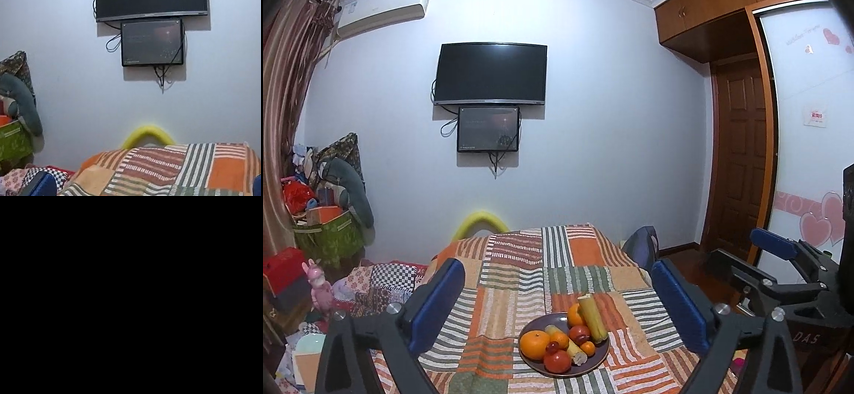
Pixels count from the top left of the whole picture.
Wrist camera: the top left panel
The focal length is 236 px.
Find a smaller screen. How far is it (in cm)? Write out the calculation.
Location: (153, 42)
Opposite edges: (120, 44), (184, 42)
Span in pixels = √((184 - 120)² + (44 - 42)²) = 64 px
True span ≈ 40.2 cm
Depth = focal length × true span / span in pixels = 236 × 40.2 / 64 = 148.2 cm
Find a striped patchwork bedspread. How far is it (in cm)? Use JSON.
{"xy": [198, 173], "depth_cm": 74.9}
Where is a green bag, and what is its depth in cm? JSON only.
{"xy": [2, 141], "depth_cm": 140.6}
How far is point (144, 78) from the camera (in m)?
1.539
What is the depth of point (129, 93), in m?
1.575
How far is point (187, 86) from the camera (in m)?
1.503
